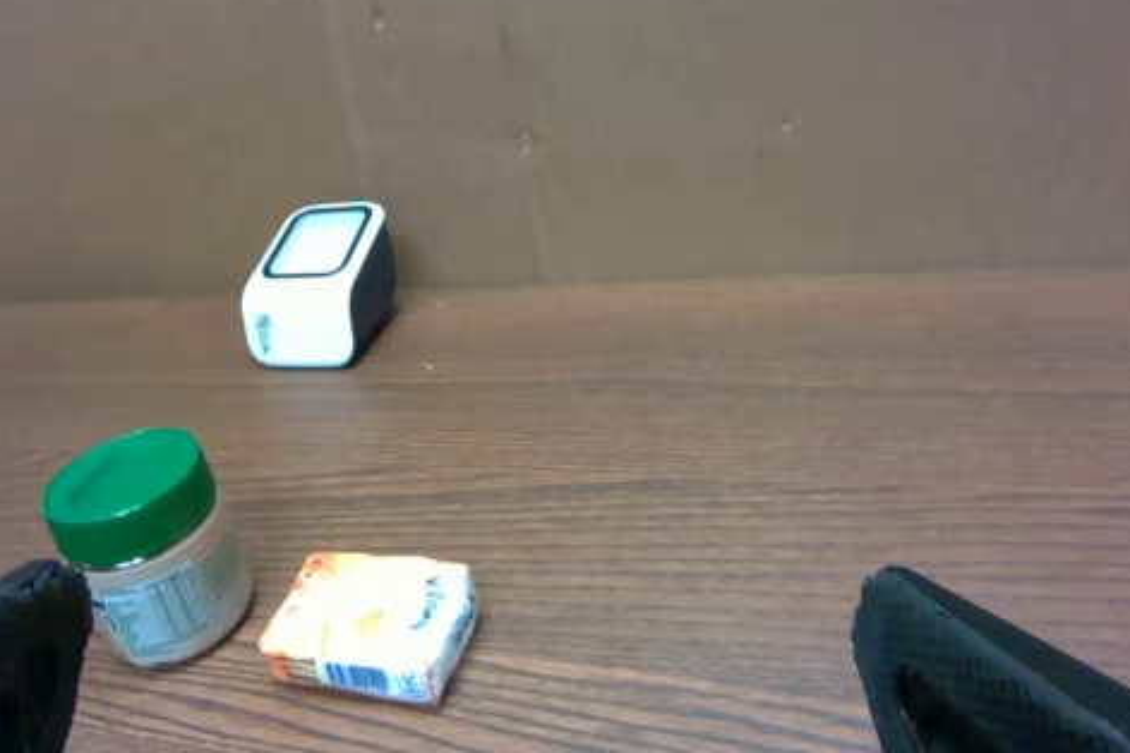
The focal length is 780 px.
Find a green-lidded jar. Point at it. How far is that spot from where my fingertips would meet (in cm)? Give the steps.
Where the fingertips would meet: pixel (485, 604), depth ≈ 9.5 cm
Green-lidded jar: pixel (135, 511), depth ≈ 30.4 cm
Ahead = object depth − fingertip depth = 30.4 − 9.5 = 20.9 cm
Right of the fingertips ≈ -13.8 cm
Down from the fingertips ≈ 4.1 cm
Distance = √(ahead² + right² + down²) = √(20.9² + (-13.8)² + 4.1²) = 25.4 cm
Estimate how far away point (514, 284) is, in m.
0.671
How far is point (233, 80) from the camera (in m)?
0.664
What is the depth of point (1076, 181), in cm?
51.8
